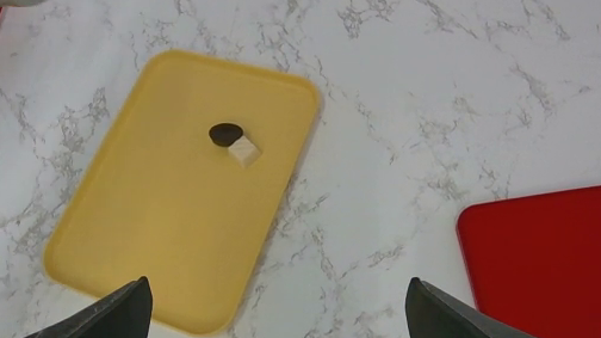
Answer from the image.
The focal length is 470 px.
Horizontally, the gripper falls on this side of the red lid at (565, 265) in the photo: left
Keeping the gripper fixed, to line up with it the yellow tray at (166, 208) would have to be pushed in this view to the right.
